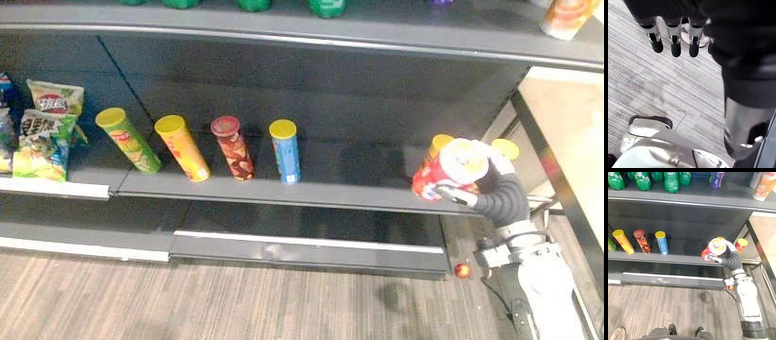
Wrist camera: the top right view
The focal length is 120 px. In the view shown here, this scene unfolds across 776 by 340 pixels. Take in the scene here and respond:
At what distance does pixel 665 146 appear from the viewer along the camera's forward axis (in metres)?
0.184

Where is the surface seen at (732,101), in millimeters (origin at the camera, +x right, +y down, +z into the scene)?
(27, 12, 82)

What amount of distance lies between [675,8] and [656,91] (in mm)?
531

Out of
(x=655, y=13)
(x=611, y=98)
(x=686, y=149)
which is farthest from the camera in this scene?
(x=611, y=98)

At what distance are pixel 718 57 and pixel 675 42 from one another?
0.375ft

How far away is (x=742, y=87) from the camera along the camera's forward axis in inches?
2.85

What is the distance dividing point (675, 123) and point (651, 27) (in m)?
0.503

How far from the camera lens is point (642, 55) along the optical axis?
0.588 m

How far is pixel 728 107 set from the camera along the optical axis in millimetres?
87

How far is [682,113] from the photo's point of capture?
1.896 ft

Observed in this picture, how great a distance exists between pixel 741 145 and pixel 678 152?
0.114 metres

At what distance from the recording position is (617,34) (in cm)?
58.1

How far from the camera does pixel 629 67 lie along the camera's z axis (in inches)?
22.23

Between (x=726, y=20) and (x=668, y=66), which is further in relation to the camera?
(x=668, y=66)

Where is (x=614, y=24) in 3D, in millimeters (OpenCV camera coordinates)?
(-379, -291, 586)

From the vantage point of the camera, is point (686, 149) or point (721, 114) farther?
point (721, 114)

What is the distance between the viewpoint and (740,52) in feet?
0.205

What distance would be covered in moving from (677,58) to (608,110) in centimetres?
39.1

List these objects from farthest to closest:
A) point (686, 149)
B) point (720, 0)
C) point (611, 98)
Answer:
point (611, 98) → point (686, 149) → point (720, 0)

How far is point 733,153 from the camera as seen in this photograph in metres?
0.108

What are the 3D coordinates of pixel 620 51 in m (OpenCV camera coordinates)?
(-0.339, -0.155, 0.570)

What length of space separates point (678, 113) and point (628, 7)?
52.9 cm

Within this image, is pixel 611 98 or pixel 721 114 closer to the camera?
pixel 611 98
